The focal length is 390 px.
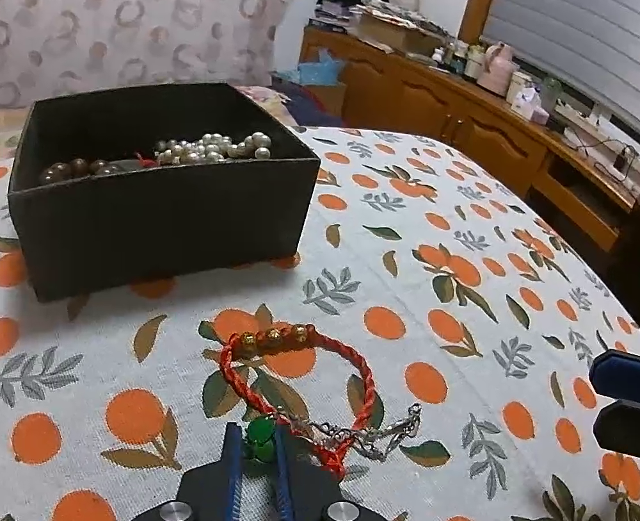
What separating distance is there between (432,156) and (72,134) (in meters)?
0.340

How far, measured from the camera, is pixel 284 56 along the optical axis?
2104 millimetres

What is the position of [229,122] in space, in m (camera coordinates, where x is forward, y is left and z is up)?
(0.248, 0.056, 0.094)

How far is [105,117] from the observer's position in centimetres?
21.3

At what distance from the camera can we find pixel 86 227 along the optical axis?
13.2 cm

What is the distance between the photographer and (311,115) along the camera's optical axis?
4.164ft

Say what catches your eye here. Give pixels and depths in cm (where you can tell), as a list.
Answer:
- red braided bracelet (298, 389)
- green bead (260, 432): 11.7 cm
- black box (164, 223): 15.0 cm
- silver chain (381, 434)

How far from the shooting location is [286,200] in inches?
6.86

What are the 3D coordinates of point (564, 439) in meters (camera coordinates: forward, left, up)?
(0.161, -0.132, -0.082)

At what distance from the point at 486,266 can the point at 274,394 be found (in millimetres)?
183

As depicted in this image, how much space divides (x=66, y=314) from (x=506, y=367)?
21.4cm

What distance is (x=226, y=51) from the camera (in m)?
1.887

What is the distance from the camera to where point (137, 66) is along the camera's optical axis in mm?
1691

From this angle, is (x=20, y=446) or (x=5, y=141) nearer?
(x=20, y=446)

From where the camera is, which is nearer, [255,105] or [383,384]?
[383,384]

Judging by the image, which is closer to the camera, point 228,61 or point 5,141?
point 5,141

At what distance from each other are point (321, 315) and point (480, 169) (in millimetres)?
343

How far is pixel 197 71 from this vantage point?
1.881 meters
